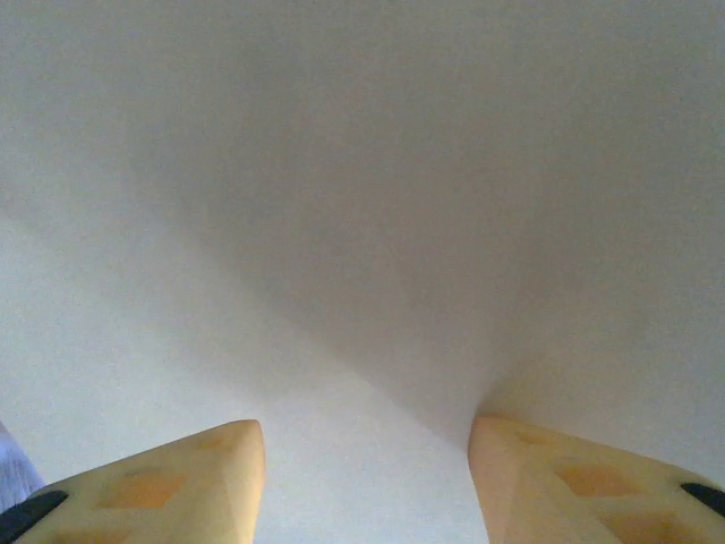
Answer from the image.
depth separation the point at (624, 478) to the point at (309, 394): 1.3 in
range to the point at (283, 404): 4.1 in
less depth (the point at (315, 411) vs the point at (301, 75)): the point at (301, 75)
